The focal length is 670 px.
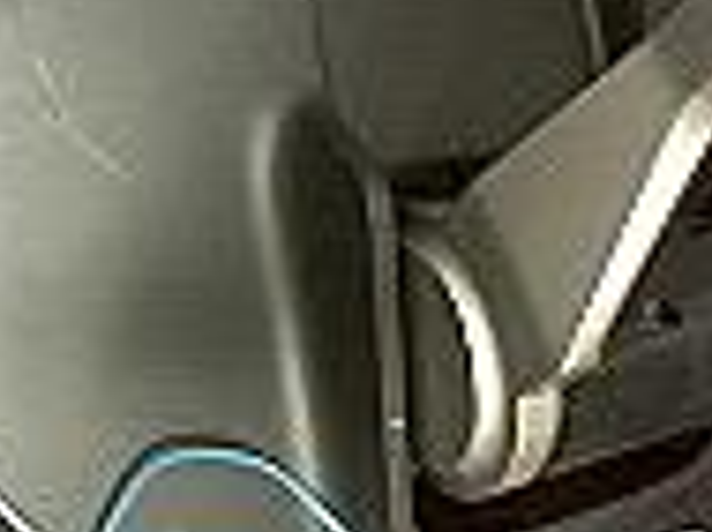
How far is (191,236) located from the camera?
0.933 ft

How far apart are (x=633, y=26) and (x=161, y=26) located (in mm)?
259

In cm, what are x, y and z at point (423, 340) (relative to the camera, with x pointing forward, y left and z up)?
(27.8, -2.7, -3.1)

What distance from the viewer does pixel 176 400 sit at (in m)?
0.282

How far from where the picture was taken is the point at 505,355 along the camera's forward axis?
0.244 m

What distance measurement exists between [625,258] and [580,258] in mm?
13

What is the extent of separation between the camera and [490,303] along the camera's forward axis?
0.815ft

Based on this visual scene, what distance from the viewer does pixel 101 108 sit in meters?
0.269

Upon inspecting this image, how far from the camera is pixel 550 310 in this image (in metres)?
0.226

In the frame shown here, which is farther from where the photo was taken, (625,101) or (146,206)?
(146,206)

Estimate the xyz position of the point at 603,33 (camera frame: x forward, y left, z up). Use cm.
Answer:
(40.6, -13.8, 13.1)

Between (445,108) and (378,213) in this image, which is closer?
(378,213)

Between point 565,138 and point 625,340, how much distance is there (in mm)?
66

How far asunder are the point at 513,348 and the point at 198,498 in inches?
5.93

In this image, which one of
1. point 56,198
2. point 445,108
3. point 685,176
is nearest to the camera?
point 685,176

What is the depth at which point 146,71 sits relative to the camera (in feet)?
0.910

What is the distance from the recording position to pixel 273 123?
297mm

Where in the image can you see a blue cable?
(228,453)
